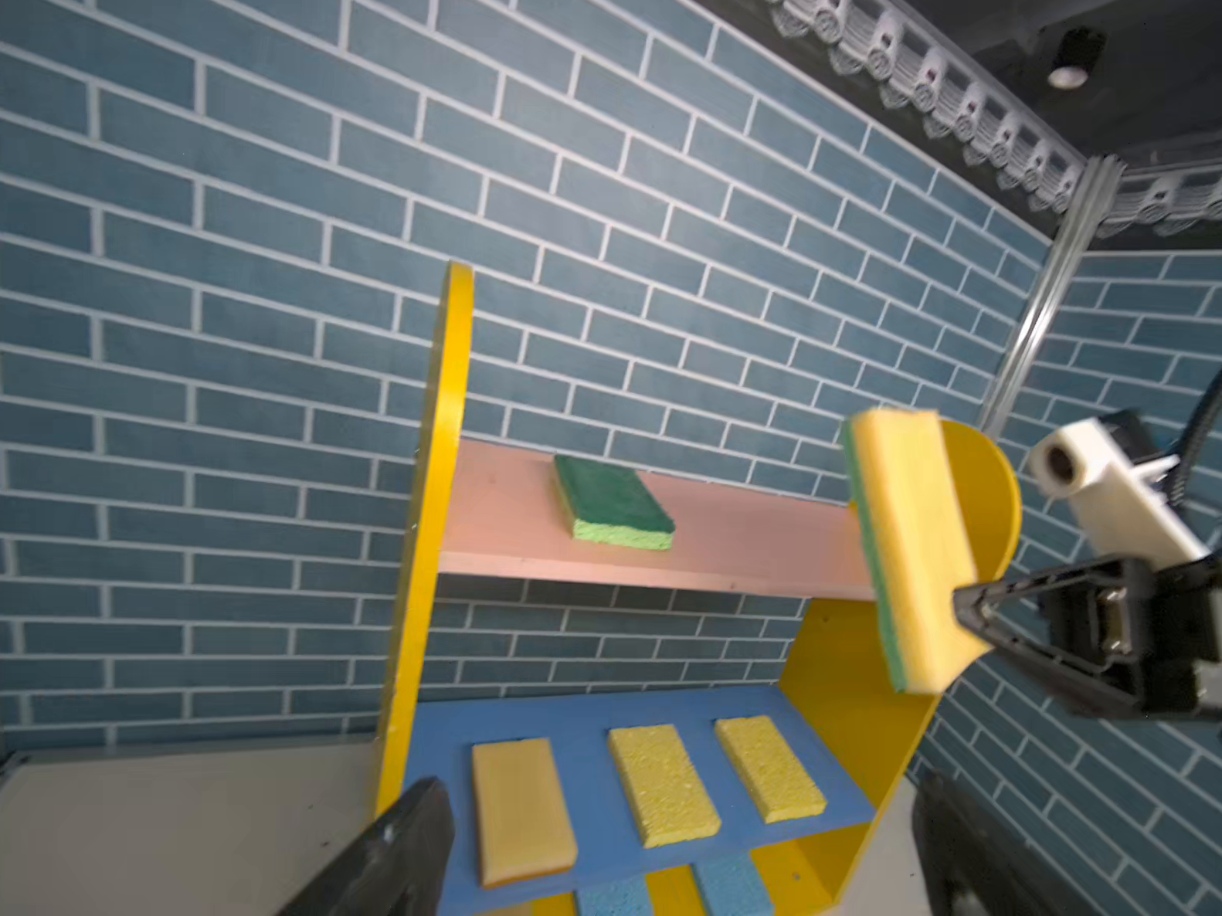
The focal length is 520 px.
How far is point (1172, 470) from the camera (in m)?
0.25
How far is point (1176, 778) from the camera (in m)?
0.63
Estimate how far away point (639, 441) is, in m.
0.67
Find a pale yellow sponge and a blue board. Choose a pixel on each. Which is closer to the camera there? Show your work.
Pale yellow sponge: pixel (662, 785), depth ~ 50.7 cm
Blue board: pixel (575, 720), depth ~ 56.9 cm
Depths: 50.7 < 56.9
Closer to the camera: pale yellow sponge
